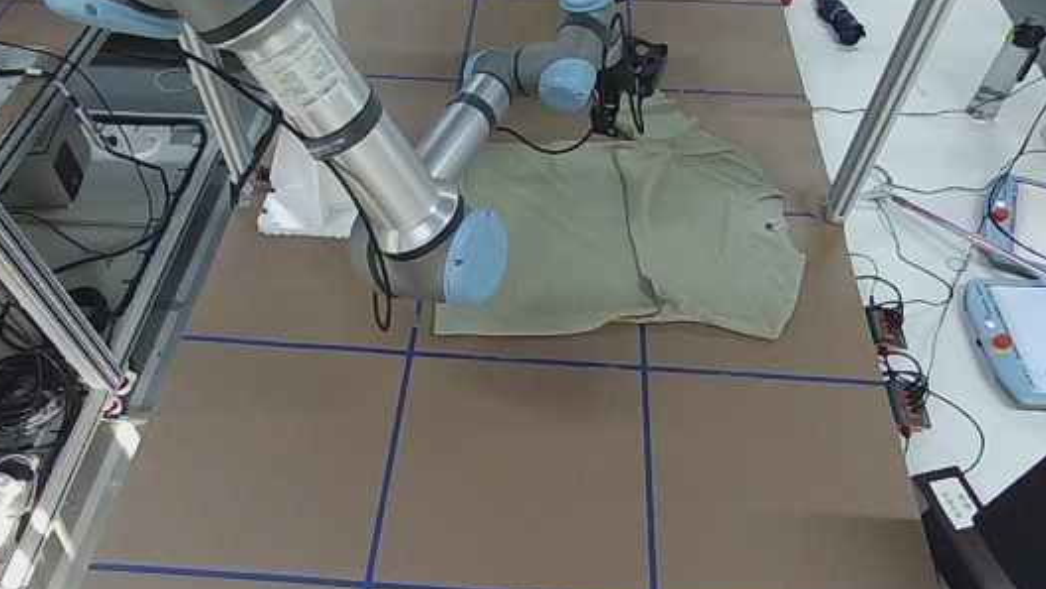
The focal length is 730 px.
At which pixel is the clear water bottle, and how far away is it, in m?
(1005, 72), 1.833 m
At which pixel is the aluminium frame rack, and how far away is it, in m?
(30, 298), 1.747 m
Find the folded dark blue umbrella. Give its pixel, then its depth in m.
(840, 18), 1.998 m
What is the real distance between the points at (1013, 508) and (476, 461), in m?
0.73
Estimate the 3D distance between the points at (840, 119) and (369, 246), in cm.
142.2
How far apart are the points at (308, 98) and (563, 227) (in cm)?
80.3
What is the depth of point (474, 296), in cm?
86.8
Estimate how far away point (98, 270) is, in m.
2.33
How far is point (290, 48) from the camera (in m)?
0.65
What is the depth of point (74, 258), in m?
2.36
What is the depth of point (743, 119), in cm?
163.5
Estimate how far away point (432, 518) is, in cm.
108.3
